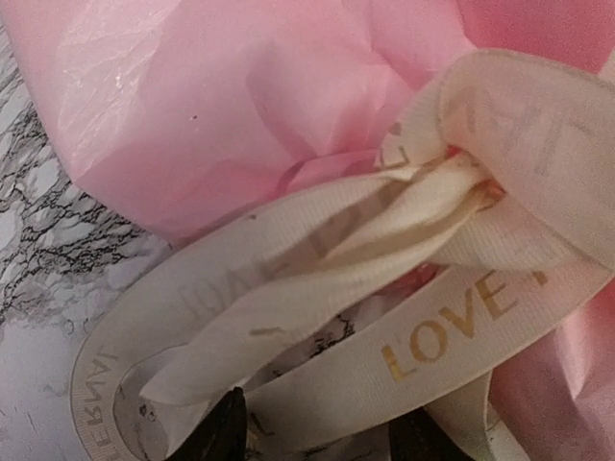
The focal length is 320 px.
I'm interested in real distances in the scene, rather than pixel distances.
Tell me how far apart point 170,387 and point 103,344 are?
1.81 inches

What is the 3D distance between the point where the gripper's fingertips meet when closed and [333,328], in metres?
0.026

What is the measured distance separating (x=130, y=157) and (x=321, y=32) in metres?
0.064

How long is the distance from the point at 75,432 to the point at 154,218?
0.360 ft

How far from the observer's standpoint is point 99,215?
0.121 meters

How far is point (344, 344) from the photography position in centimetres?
7.9

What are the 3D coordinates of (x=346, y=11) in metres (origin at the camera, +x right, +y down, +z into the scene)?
(0.009, -0.064, 0.077)

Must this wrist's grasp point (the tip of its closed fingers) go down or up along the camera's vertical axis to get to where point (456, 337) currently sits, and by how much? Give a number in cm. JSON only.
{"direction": "up", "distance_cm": 3.2}

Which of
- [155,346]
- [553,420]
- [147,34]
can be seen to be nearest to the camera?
[553,420]

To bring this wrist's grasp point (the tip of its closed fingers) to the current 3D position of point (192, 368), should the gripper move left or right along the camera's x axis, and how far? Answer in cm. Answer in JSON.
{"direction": "left", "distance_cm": 3.1}

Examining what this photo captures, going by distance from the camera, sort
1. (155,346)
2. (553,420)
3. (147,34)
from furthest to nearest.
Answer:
1. (155,346)
2. (147,34)
3. (553,420)

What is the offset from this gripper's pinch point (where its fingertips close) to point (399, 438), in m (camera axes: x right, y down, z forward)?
(0.023, 0.003, -0.016)

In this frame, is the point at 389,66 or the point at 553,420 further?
the point at 389,66

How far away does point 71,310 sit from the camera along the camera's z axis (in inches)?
4.36

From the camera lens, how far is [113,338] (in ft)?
0.315

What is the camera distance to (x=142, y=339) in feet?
0.309

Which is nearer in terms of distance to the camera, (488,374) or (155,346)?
(488,374)

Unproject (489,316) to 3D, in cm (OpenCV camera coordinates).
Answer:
(3.5, 1.6, 5.7)

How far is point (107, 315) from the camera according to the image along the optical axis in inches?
3.91

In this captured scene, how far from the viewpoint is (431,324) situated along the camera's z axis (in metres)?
0.066

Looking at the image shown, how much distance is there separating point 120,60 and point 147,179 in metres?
0.038

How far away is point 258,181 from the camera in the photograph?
8.1cm

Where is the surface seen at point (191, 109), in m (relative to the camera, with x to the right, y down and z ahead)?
(-0.034, -0.035, 0.081)

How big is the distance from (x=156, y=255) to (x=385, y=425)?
103 mm

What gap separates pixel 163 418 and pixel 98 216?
3.48 inches

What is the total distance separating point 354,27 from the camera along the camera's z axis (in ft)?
0.254

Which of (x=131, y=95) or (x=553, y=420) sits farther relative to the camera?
(x=131, y=95)
